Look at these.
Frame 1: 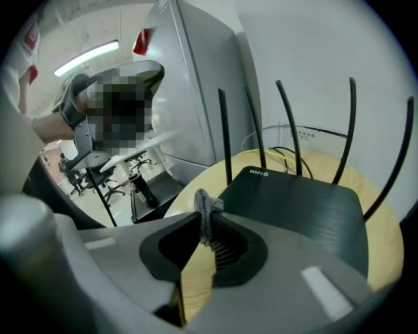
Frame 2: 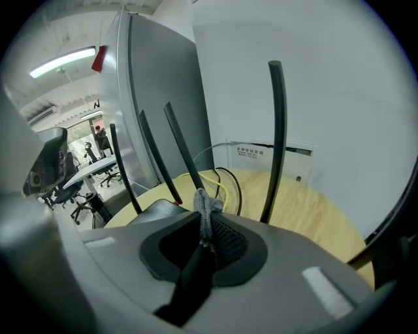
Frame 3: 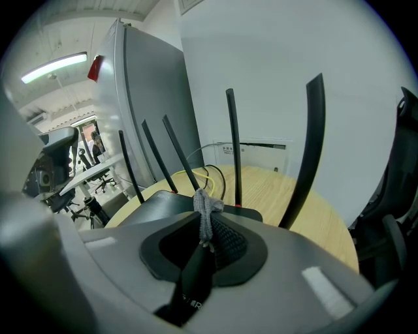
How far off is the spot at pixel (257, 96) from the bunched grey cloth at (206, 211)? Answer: about 13.2 in
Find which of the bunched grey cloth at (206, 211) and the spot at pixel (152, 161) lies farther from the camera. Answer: the spot at pixel (152, 161)
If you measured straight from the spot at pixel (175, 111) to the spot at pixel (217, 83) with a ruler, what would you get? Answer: about 10.8 in
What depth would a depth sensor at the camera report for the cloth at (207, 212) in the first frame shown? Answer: about 3.9 in
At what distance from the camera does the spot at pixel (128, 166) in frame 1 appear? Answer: about 32.9 in
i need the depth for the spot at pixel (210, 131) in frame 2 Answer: about 16.0 in
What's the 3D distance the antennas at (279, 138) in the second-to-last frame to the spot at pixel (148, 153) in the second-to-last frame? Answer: about 14.7 in
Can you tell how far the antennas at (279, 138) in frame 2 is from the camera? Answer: about 2.4 in
